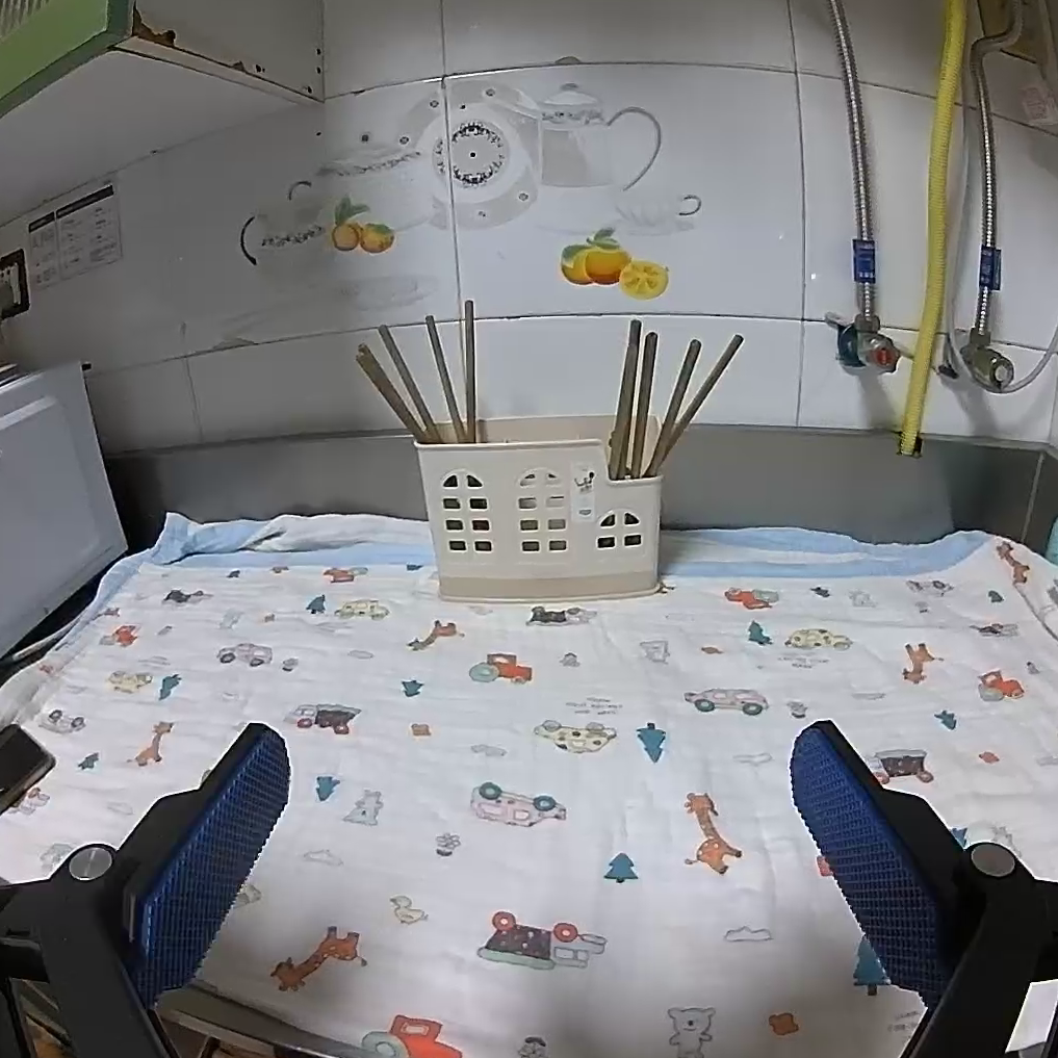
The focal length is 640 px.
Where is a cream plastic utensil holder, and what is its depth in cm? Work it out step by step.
Pixel: (527, 517)
Endpoints: (429, 516), (659, 502)
Span in the image = √((659 - 429)² + (516 - 502)²) = 230 px
True span ≈ 18.7 cm
Depth = focal length · true span / span in the image = 640 · 18.7 / 230 = 52.0 cm
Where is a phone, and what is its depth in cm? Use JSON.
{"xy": [7, 766], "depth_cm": 34.1}
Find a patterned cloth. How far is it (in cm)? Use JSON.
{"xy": [539, 860], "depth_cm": 31.0}
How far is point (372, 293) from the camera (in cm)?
58.4
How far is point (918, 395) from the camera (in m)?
0.543
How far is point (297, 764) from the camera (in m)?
0.378
